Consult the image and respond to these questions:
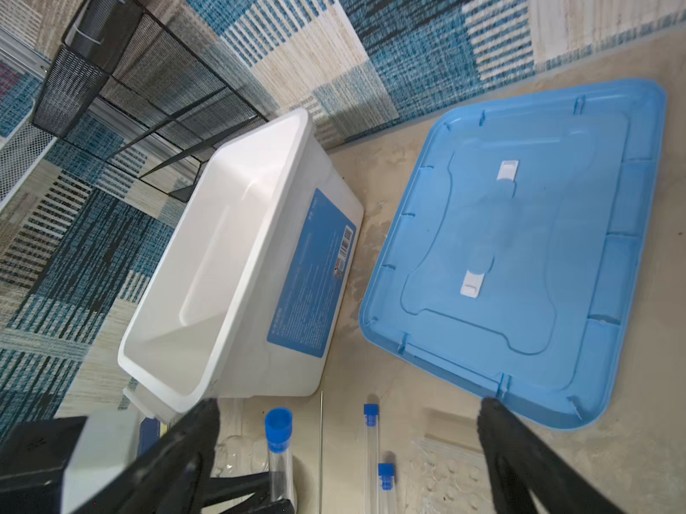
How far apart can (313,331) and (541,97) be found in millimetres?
387

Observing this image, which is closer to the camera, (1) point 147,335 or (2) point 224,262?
(1) point 147,335

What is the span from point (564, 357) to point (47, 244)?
3.041 feet

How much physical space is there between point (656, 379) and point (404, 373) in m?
0.204

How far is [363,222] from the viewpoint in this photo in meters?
0.460

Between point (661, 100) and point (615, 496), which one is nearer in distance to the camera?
point (615, 496)

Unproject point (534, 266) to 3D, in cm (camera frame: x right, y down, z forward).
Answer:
(19.0, 0.8, 28.4)

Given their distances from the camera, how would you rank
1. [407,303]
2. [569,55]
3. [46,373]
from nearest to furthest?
[407,303]
[569,55]
[46,373]

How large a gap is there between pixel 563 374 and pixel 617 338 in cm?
4.8

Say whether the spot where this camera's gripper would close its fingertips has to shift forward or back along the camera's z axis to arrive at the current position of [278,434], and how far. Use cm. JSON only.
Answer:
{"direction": "forward", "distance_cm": 7.2}

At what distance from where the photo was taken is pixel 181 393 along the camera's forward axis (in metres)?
0.264

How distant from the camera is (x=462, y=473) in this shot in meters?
0.259

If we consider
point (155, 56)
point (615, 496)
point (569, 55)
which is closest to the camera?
point (615, 496)

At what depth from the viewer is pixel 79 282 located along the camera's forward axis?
0.679 m

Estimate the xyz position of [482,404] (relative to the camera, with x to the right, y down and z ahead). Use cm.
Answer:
(4.5, 4.5, 9.3)

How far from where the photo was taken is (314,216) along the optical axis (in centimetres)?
36.1

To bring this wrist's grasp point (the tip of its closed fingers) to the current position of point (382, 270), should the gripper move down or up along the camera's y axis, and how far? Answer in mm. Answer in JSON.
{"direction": "up", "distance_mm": 32}

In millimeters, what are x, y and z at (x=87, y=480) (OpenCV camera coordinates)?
(-100, 82, 117)

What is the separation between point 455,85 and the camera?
0.452 meters

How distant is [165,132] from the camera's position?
71.9 cm

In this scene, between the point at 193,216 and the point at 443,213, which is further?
the point at 193,216

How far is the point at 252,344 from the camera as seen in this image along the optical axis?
0.290 meters

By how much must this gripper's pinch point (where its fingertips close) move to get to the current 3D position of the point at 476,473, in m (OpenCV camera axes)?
(0.116, 0.127, 0.157)

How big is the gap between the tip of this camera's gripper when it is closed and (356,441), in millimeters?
276

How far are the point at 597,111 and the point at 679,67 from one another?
73 mm

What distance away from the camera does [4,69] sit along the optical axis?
1.986 feet

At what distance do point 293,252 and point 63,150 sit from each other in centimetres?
70.0
